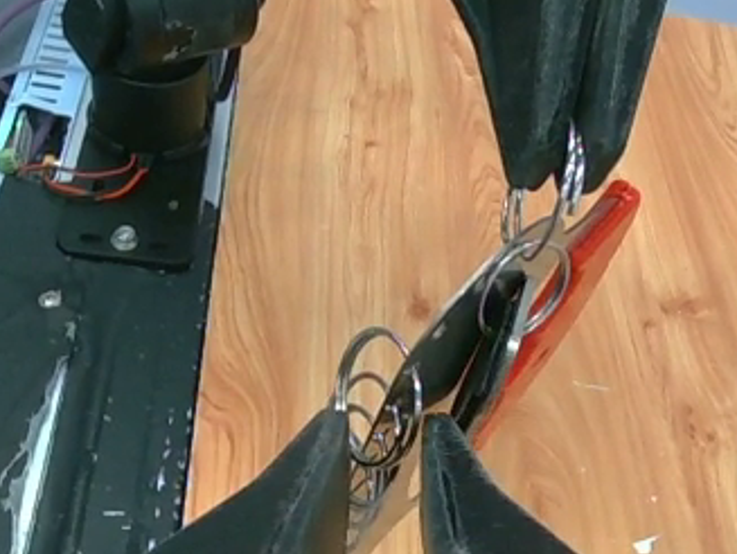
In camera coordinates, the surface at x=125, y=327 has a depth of 0.451 meters.
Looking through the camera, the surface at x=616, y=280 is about 0.538 meters away.
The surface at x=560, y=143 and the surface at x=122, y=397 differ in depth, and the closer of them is the surface at x=560, y=143.
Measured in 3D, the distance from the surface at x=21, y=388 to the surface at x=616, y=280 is 0.342 meters.
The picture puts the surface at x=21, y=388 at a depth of 0.419 meters.
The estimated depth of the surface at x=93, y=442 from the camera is 0.410 meters.
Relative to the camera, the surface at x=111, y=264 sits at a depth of 0.473 meters.
